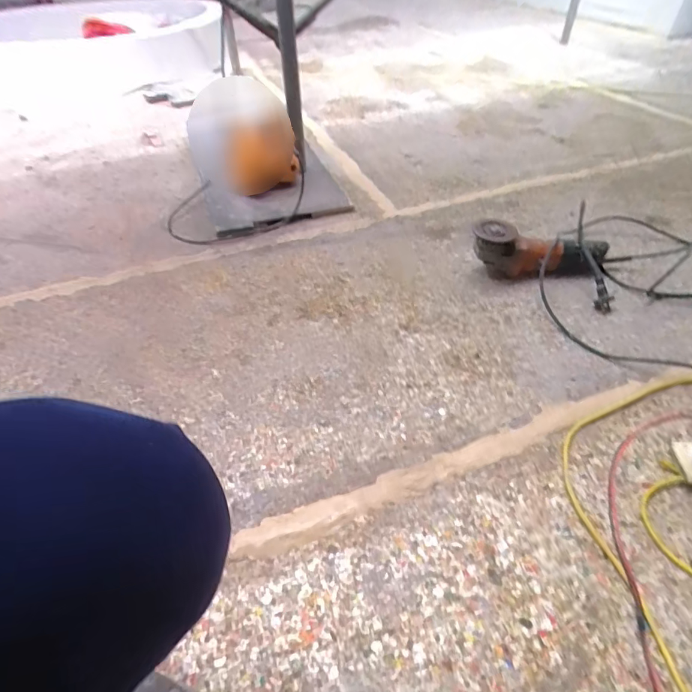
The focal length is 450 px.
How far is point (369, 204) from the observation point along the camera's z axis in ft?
3.91

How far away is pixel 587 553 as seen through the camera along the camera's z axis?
545mm

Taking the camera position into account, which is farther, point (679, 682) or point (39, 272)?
point (39, 272)

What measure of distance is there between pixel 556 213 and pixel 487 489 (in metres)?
0.81

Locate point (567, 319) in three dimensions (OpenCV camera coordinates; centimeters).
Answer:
(41.8, -4.9, 84.4)

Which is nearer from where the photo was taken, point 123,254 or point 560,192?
point 123,254

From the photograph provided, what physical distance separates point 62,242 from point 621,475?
1269 millimetres

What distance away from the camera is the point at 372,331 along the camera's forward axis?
84.1 centimetres

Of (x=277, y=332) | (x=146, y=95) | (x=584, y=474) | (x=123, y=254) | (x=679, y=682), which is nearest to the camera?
(x=679, y=682)

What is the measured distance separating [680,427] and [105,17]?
2.48 metres

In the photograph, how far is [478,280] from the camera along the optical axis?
951 mm

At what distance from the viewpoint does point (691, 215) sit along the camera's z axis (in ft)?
3.67

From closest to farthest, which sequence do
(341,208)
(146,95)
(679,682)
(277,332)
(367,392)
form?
(679,682)
(367,392)
(277,332)
(341,208)
(146,95)

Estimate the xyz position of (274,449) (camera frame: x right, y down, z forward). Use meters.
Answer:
(-0.106, 0.153, 0.661)

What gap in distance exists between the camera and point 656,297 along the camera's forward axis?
89.6 cm

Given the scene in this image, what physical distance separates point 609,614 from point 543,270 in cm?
61.3

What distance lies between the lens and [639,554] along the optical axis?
0.54 meters

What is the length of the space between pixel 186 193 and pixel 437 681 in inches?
52.74

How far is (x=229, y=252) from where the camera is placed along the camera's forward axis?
1.05 meters

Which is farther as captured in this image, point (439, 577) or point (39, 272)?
point (39, 272)

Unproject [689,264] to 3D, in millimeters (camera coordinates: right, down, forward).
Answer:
(725, -173, 943)

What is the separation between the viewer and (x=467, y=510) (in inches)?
23.07

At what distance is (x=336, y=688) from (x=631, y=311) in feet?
2.66
